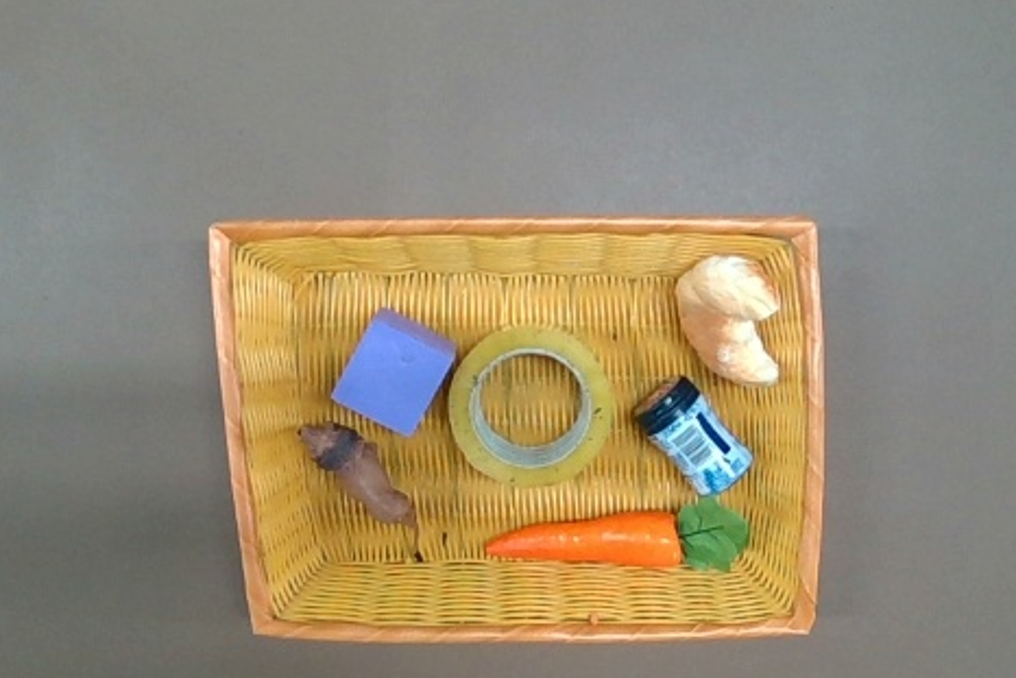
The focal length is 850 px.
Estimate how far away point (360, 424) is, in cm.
61.4
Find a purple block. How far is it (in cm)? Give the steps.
Position in the image: (395, 373)
Edges: (371, 418), (420, 326)
Size in the image = √((420 − 371)² + (418 − 326)²) = 104 px
Actual size ≈ 7.0 cm
Depth = focal length × actual size / size in the image = 850 × 7.0 / 104 = 57.2 cm
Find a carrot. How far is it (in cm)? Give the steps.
Position in the image: (633, 539)
Edges: (493, 539), (679, 539)
Size in the image = 679 − 493 = 186 px
Actual size ≈ 13.6 cm
Depth = focal length × actual size / size in the image = 850 × 13.6 / 186 = 62.2 cm
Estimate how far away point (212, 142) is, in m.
0.591
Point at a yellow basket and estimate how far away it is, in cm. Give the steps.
Position in the image: (299, 286)
Edges: (227, 429), (823, 429)
Size in the image = 823 − 227 = 596 px
Actual size ≈ 39.3 cm
Depth = focal length × actual size / size in the image = 850 × 39.3 / 596 = 56.0 cm
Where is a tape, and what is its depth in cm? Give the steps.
Position in the image: (517, 463)
Edges: (450, 406), (613, 406)
Size in the image = 613 − 450 = 163 px
Actual size ≈ 11.4 cm
Depth = focal length × actual size / size in the image = 850 × 11.4 / 163 = 59.4 cm
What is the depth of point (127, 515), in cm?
63.2
